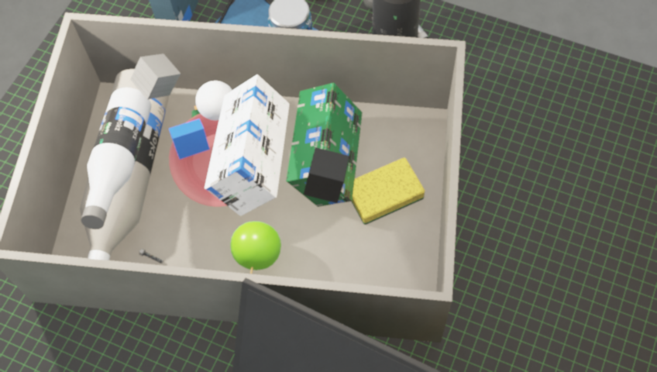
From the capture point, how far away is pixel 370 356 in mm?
1025

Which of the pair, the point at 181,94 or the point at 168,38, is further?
the point at 181,94

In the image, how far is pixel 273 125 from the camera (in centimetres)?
117.1

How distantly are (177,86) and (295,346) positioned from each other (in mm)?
544

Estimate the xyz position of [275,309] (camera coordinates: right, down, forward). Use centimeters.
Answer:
(-6.5, 15.2, 105.6)

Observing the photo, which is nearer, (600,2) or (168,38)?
(168,38)

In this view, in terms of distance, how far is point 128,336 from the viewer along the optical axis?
1.235 metres

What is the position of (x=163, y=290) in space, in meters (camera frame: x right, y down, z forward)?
(-0.222, 0.140, 1.152)

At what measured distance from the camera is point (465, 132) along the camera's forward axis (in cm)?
137.3

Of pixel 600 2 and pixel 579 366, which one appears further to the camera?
pixel 600 2

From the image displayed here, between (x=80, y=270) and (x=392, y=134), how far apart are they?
53.1cm

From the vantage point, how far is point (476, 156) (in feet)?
4.435

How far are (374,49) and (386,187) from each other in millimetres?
206

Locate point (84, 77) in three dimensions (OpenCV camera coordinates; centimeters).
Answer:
(-38.8, -17.2, 136.8)

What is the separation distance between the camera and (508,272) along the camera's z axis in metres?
1.261

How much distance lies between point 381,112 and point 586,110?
32.9cm

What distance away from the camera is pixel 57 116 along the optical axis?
1275 millimetres

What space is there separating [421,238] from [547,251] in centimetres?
18.6

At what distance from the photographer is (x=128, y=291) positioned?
117.5 cm

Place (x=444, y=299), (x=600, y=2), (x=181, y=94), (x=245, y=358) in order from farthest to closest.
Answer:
(x=600, y=2), (x=181, y=94), (x=245, y=358), (x=444, y=299)

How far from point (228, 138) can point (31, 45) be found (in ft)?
5.672

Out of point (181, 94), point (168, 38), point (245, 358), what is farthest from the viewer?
point (181, 94)

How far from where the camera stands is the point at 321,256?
1280 mm
